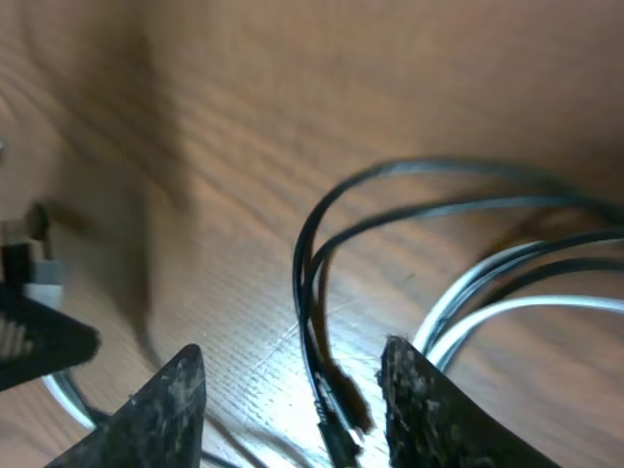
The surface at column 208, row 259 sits 223mm from the camera.
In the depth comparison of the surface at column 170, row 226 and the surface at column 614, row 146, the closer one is the surface at column 614, row 146.
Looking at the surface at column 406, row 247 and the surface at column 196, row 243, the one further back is the surface at column 196, row 243.
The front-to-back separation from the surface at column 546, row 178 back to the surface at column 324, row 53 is 36mm.
